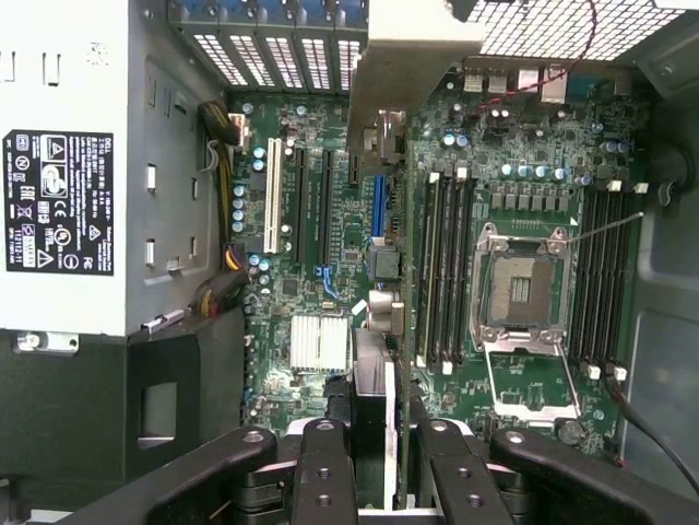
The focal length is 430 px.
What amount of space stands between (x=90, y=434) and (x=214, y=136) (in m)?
0.189

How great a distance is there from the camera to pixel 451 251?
1.102ft

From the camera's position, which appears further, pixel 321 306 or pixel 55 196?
pixel 321 306

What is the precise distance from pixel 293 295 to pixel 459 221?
0.467 feet

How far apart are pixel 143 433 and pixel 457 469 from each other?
0.603 feet

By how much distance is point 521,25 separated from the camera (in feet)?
0.812

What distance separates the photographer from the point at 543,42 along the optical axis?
26.6 cm

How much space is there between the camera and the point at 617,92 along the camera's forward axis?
0.303 m

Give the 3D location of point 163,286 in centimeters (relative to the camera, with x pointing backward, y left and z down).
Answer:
(-23.9, 10.3, 1.0)

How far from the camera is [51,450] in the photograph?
7.93 inches

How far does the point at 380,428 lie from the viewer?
4.64 inches

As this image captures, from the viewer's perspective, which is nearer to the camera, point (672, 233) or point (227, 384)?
point (227, 384)

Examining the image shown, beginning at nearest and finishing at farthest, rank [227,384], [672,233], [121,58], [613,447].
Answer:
[121,58] → [227,384] → [672,233] → [613,447]

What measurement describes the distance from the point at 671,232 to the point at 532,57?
0.531 feet

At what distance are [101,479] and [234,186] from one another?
0.211 metres

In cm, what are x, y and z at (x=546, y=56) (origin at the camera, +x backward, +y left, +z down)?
(-28.8, -13.4, -14.3)

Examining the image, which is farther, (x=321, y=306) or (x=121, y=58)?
(x=321, y=306)

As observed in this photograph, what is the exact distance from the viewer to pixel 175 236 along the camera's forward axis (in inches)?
9.96

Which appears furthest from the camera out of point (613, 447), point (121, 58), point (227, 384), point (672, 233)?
point (613, 447)

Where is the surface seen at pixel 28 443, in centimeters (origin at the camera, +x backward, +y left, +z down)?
(-20.1, 15.1, 8.3)

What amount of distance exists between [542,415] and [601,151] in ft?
0.674

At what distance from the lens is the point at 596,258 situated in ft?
1.095

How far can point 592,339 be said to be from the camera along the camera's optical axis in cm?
33.9
